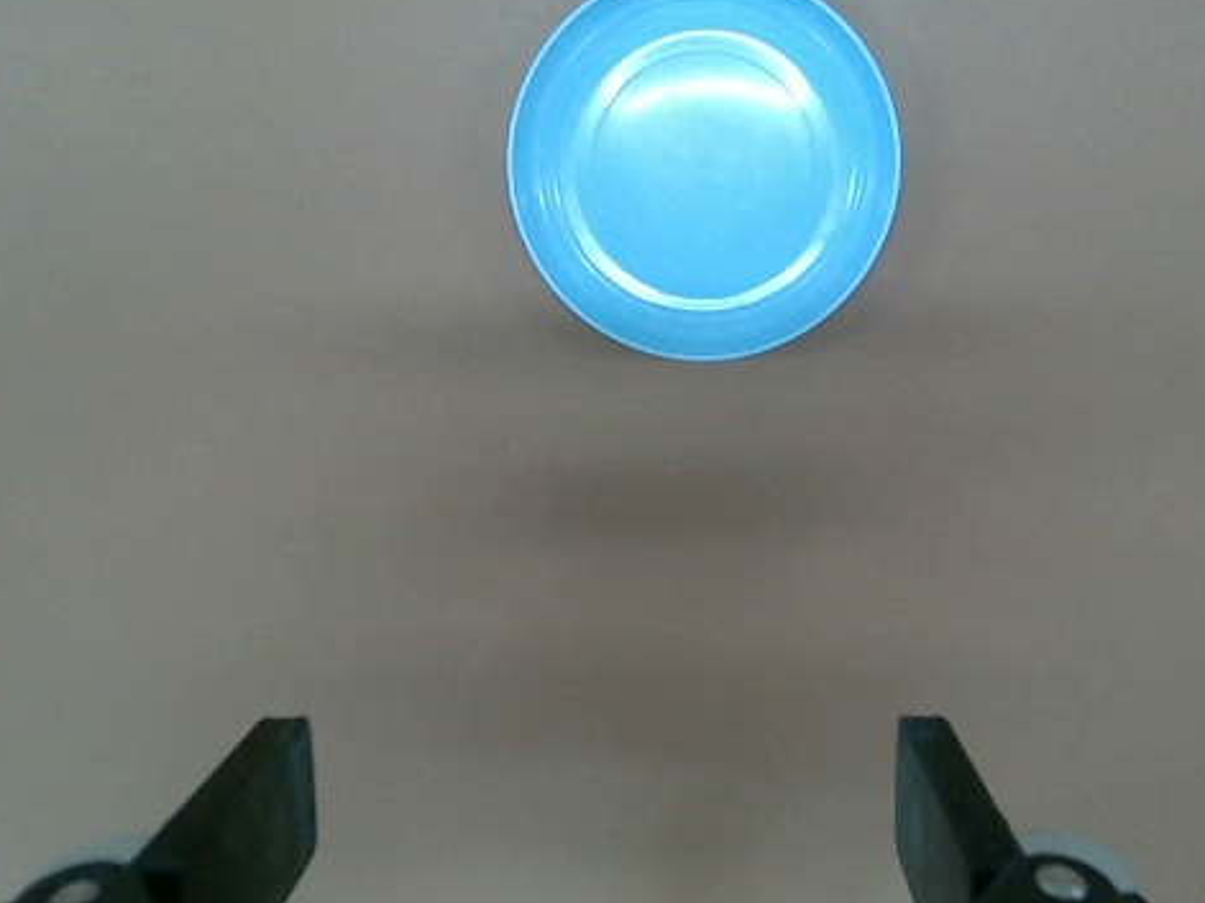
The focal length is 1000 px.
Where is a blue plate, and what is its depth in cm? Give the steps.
Position in the image: (704, 141)
Endpoints: (510, 161), (899, 161)
Size in pixels = 899 − 510 = 389 px
Real size ≈ 19.6 cm
Depth = focal length × real size / size in pixels = 1000 × 19.6 / 389 = 50.4 cm
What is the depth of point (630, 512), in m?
0.561
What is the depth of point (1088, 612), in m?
0.567
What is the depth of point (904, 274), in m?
0.529
